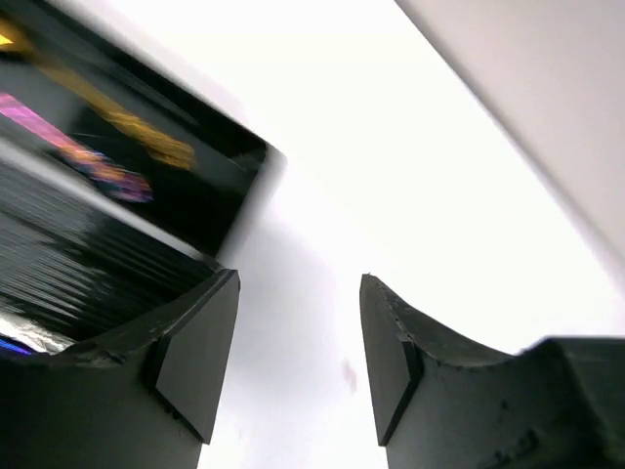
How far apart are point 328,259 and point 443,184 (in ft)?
0.495

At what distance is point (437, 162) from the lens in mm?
385

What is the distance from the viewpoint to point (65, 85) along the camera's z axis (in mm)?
237

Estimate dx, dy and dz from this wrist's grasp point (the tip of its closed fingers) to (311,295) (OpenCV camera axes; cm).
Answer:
(0.5, 3.3, 18.3)

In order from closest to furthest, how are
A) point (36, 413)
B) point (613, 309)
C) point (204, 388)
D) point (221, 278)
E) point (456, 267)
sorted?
point (36, 413), point (204, 388), point (221, 278), point (456, 267), point (613, 309)

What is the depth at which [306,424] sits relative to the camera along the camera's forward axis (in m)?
0.340

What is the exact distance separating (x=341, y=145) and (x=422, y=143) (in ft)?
0.303

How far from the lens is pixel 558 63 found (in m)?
0.321

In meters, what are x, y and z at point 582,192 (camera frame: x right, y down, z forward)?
(0.318, -0.053, 0.447)

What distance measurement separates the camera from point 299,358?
1.089 ft

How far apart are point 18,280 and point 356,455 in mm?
319

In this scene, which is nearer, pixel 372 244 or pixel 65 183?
pixel 65 183

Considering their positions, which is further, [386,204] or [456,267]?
[456,267]

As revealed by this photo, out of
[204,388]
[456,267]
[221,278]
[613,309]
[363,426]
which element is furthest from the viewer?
[613,309]

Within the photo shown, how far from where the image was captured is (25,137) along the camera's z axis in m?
0.229

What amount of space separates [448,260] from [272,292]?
0.643 ft

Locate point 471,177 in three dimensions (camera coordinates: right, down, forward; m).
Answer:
(0.169, -0.065, 0.408)

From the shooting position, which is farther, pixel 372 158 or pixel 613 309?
pixel 613 309

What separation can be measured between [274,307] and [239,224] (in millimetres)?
75

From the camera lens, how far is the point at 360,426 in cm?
36.7

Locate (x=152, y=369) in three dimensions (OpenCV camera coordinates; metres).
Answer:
(-0.031, 0.025, 0.074)

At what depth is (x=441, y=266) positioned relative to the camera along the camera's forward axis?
1.305 feet

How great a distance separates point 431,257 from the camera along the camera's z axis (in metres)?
0.391

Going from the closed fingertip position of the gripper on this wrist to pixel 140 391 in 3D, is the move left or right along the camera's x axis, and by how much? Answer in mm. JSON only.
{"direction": "left", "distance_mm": 25}

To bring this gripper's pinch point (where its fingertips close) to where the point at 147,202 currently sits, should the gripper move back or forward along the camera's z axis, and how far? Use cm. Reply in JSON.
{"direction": "forward", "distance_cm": 11.4}

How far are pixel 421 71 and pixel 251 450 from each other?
37.6cm

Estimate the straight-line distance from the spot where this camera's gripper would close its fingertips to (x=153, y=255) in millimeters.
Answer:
156
